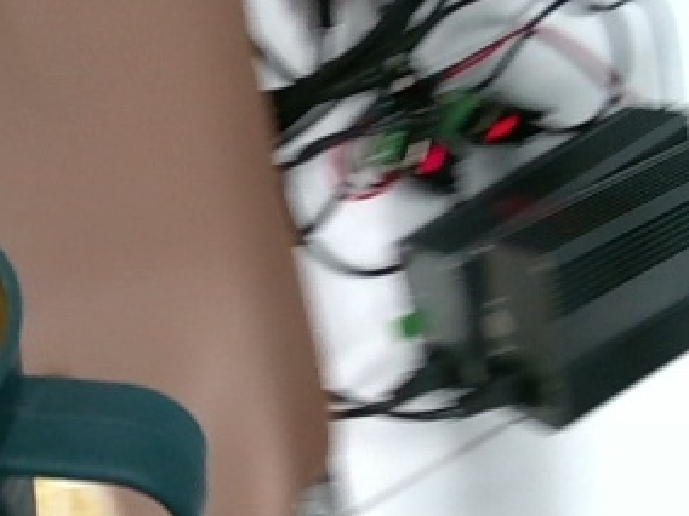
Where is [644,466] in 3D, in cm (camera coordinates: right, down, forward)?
(26.5, 18.7, 87.1)

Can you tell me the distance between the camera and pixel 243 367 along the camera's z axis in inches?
22.11

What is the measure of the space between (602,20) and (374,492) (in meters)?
0.380

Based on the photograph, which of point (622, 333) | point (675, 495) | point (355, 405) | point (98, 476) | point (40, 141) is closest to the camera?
point (98, 476)

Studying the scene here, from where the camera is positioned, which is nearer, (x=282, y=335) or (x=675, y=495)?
(x=282, y=335)

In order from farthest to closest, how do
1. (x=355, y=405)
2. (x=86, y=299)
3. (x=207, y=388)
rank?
(x=355, y=405)
(x=207, y=388)
(x=86, y=299)

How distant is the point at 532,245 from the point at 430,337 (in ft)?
0.381

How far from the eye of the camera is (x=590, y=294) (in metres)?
0.572

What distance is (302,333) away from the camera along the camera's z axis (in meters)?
0.582

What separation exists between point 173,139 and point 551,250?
0.223 m

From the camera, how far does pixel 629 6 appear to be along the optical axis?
0.724 metres

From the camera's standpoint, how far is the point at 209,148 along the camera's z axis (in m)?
0.525

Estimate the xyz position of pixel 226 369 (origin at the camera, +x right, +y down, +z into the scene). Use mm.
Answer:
(-71, 66, 555)

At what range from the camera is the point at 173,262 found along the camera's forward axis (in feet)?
1.719

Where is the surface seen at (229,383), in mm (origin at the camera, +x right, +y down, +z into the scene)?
(-69, 75, 557)

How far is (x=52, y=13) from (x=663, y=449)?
26.59 inches

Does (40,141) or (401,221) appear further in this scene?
(401,221)

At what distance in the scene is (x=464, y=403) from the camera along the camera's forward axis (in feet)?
1.914

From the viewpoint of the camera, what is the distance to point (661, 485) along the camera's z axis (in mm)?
893

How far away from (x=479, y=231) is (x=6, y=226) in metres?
0.295

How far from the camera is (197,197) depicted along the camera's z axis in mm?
525

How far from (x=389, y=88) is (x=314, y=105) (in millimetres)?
59
